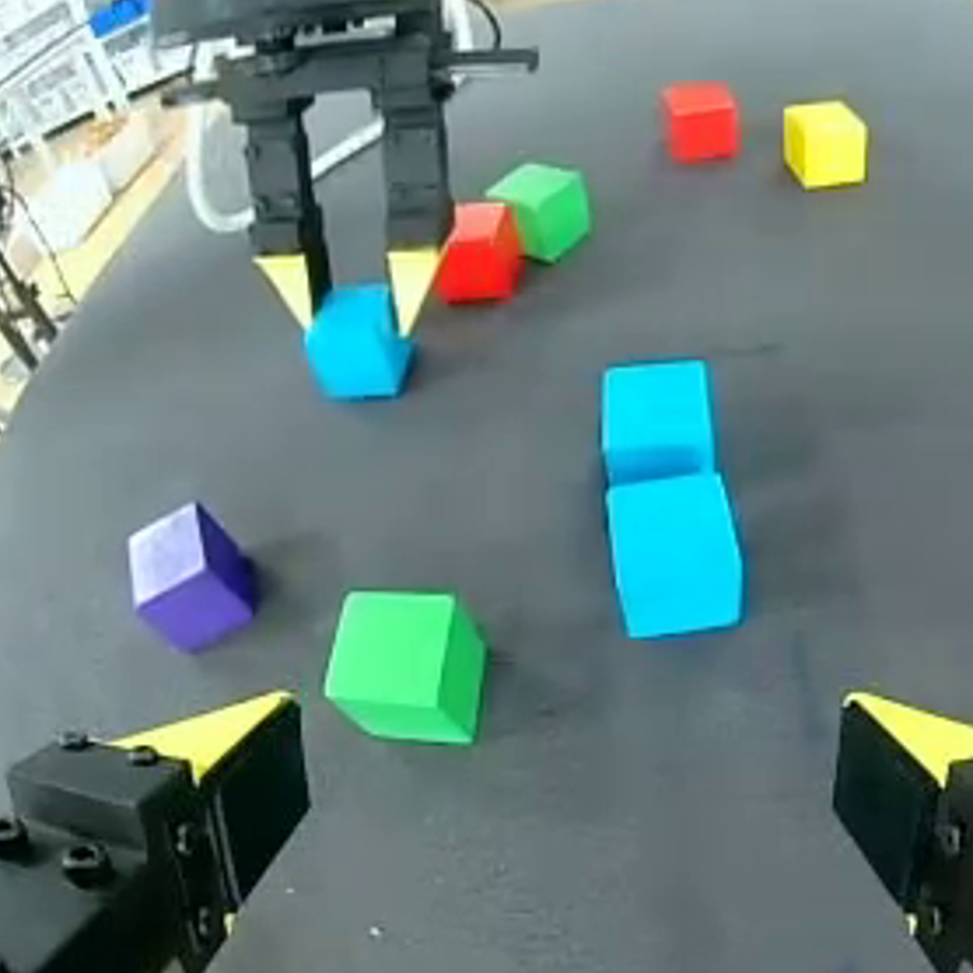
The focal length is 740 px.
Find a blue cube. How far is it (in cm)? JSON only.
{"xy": [680, 568], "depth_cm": 17.2}
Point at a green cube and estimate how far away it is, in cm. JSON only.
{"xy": [547, 194], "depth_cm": 29.4}
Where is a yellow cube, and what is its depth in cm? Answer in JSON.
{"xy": [827, 141], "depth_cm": 30.2}
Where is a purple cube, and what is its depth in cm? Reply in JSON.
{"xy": [190, 568], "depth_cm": 19.1}
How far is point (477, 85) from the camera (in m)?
0.47
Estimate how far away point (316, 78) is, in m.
0.20
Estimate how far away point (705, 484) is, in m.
0.19
